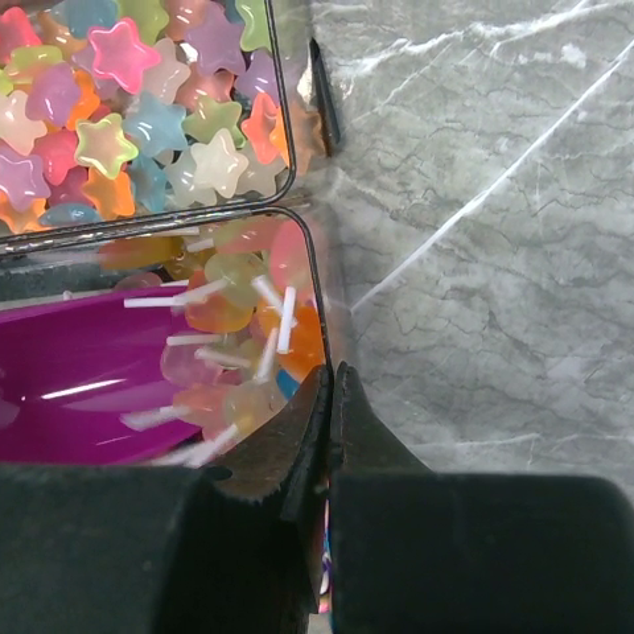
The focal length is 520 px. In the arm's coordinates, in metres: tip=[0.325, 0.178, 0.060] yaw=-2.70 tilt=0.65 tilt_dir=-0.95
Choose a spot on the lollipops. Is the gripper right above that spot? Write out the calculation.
Lollipops: at (237, 330)
Spot straight below the gripper: (356, 332)
Offset right in the picture ≈ -0.035 m
Offset up in the picture ≈ 0.008 m
Picture right, in the arm's axes = (cos(yaw), sin(yaw)) = (cos(-2.70), sin(-2.70)) = (-0.904, -0.427)
Picture up, in the arm's axes = (-sin(yaw), cos(yaw)) = (0.427, -0.904)
Move = offset right * picture right + offset up * picture up = -0.035 * (-0.904, -0.427) + 0.008 * (0.427, -0.904) = (0.035, 0.008) m
Goal = tip + move = (0.325, 0.178) + (0.035, 0.008) = (0.360, 0.186) m
Length of the move = sqrt(0.035^2 + 0.008^2) = 0.036 m
Lined up (within 0.02 m)? 0.036 >= 0.02, so no
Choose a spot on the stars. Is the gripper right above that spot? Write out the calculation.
Stars: at (91, 119)
Spot straight below the gripper: (356, 332)
Offset right in the picture ≈ -0.085 m
Offset up in the picture ≈ 0.076 m
Picture right, in the arm's axes = (cos(yaw), sin(yaw)) = (cos(-2.70), sin(-2.70)) = (-0.904, -0.427)
Picture up, in the arm's axes = (-sin(yaw), cos(yaw)) = (0.427, -0.904)
Move = offset right * picture right + offset up * picture up = -0.085 * (-0.904, -0.427) + 0.076 * (0.427, -0.904) = (0.109, -0.032) m
Goal = tip + move = (0.325, 0.178) + (0.109, -0.032) = (0.434, 0.146) m
Length of the move = sqrt(0.109^2 + (-0.032)^2) = 0.114 m
Lined up (within 0.02 m)? 0.114 >= 0.02, so no
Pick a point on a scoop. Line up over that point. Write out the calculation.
Scoop: at (38, 383)
Spot straight below the gripper: (356, 332)
Offset right in the picture ≈ -0.101 m
Offset up in the picture ≈ -0.011 m
Picture right, in the arm's axes = (cos(yaw), sin(yaw)) = (cos(-2.70), sin(-2.70)) = (-0.904, -0.427)
Picture up, in the arm's axes = (-sin(yaw), cos(yaw)) = (0.427, -0.904)
Move = offset right * picture right + offset up * picture up = -0.101 * (-0.904, -0.427) + (-0.011) * (0.427, -0.904) = (0.087, 0.053) m
Goal = tip + move = (0.325, 0.178) + (0.087, 0.053) = (0.412, 0.231) m
Length of the move = sqrt(0.087^2 + 0.053^2) = 0.102 m
Lined up before the move (within 0.02 m)? 0.102 >= 0.02, so no
